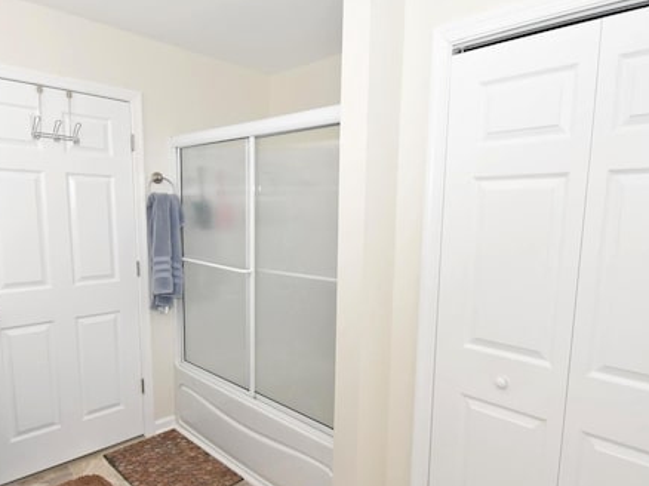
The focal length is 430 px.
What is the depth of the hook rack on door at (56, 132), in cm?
227.3
